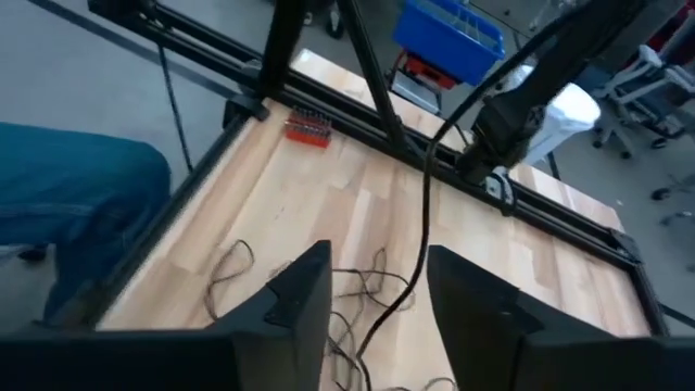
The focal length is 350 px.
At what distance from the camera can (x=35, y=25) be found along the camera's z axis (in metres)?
1.387

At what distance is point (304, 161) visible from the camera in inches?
19.59

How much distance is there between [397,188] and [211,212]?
0.900 feet

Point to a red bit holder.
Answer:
(307, 125)

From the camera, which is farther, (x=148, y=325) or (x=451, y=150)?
(x=451, y=150)

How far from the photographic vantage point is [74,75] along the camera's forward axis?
1.326 meters

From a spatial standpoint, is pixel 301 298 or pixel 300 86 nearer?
pixel 301 298

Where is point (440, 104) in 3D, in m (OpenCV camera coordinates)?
(0.559, -0.568, 2.154)

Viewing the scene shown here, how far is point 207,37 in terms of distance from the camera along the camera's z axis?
1.819 ft

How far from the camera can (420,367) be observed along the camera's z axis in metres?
0.381

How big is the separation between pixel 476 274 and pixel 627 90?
3704 millimetres

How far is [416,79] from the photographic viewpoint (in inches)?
82.45

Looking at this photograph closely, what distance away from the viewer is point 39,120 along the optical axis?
3.846 feet

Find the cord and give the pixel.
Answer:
[426, 217]

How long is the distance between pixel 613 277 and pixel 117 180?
82.4cm

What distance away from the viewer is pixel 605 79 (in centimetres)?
239.6

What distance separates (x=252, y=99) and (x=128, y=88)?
1.174 metres

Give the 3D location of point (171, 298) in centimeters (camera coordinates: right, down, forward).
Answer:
(-16.6, 9.4, 32.5)

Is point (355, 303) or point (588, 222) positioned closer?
point (355, 303)
